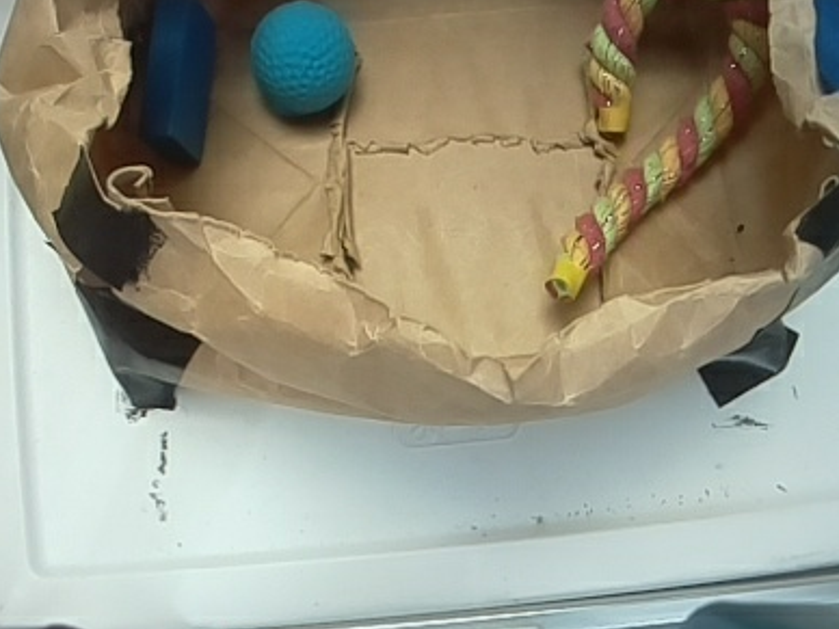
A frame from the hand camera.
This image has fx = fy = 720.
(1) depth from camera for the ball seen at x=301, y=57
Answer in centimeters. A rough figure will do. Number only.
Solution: 26
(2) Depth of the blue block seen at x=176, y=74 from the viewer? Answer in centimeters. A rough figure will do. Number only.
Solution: 27
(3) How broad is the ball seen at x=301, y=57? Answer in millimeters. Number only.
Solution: 41
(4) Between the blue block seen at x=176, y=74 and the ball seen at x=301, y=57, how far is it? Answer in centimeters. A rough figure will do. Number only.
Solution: 5
